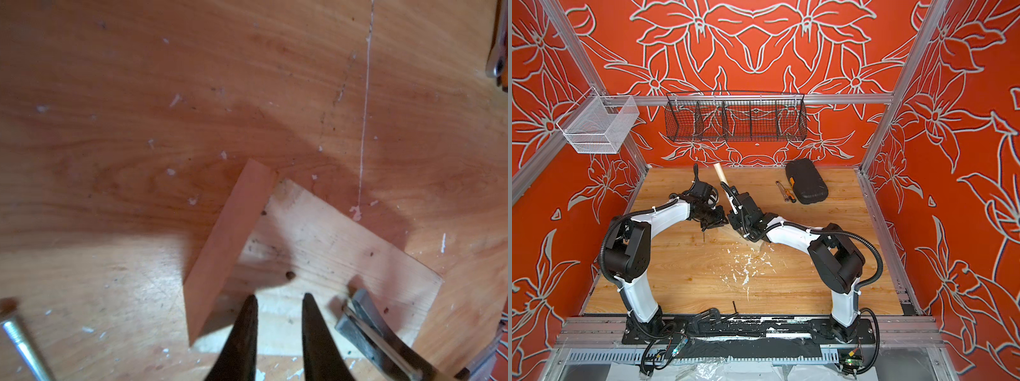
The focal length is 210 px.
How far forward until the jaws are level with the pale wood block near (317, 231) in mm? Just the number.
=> 24
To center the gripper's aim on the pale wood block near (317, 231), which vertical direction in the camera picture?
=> up
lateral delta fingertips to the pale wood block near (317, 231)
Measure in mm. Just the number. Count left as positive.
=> -19
